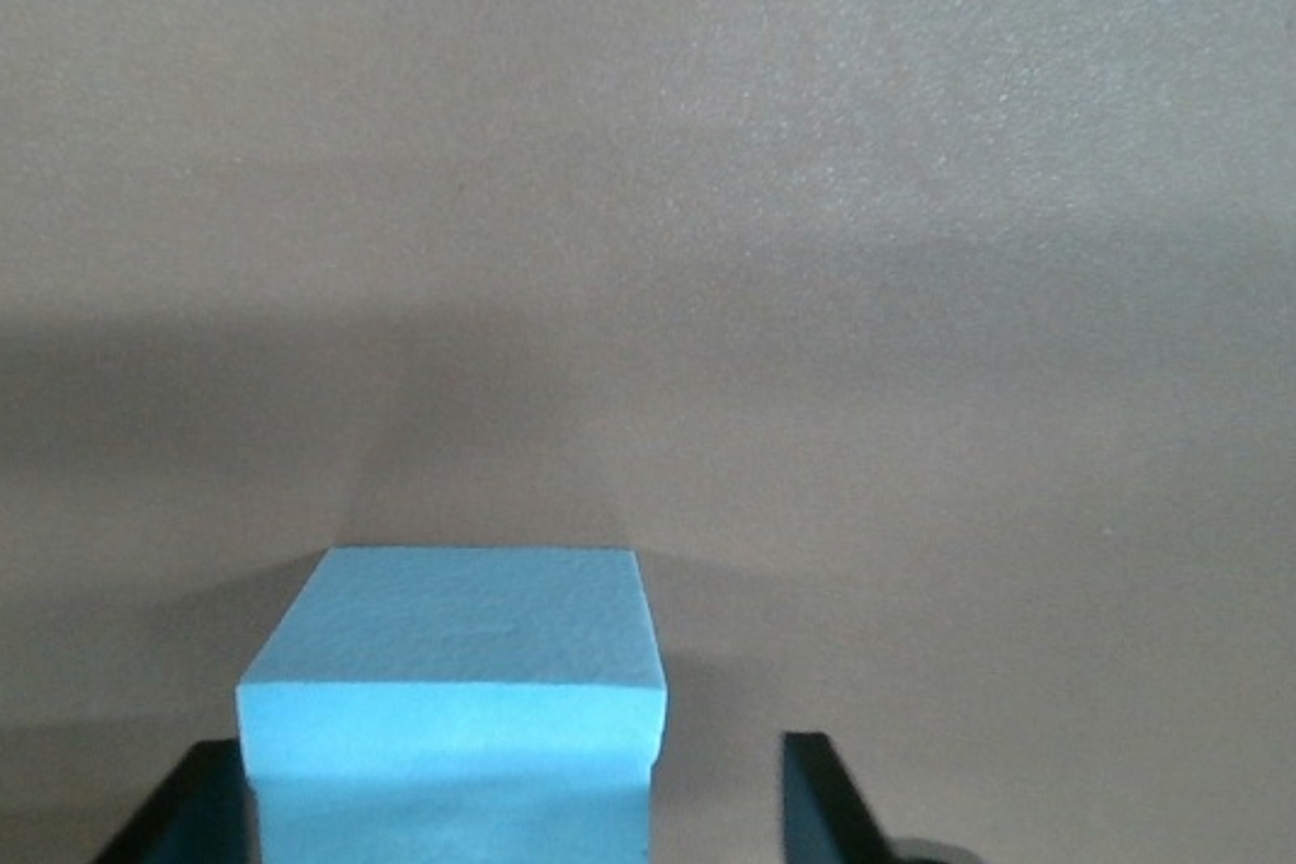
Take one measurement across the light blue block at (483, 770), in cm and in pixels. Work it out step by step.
Physical size: about 5.5 cm
Edges: (248, 770), (649, 770)
Size in the image = 649 - 248 = 401 px
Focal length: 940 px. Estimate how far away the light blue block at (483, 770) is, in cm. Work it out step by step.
Distance = focal length * physical size / size in the image = 940 * 5.5 / 401 = 12.9 cm
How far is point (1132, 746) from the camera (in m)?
0.20
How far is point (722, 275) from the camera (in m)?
0.18
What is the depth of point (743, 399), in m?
0.18
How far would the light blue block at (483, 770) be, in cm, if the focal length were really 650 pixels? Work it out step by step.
Distance = focal length * physical size / size in the image = 650 * 5.5 / 401 = 8.9 cm
